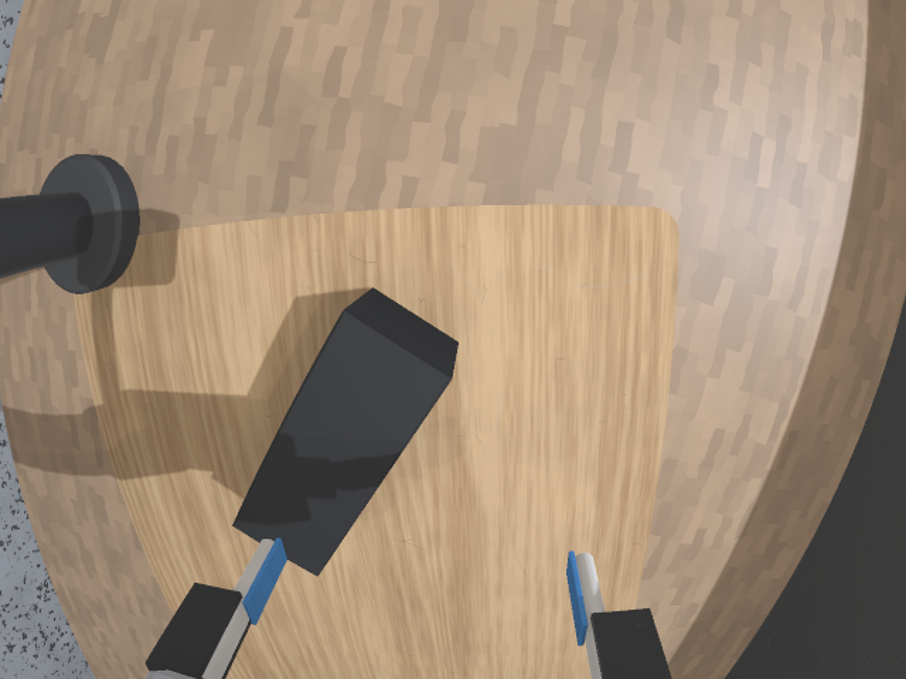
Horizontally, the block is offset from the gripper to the left.
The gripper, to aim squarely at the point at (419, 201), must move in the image up.
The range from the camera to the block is 0.217m.
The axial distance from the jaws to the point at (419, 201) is 0.150m.
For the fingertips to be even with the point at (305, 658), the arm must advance 0.128m.
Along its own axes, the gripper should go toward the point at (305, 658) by 0.138m left and 0.257m down.
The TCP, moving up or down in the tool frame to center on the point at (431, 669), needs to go 0.257m down.
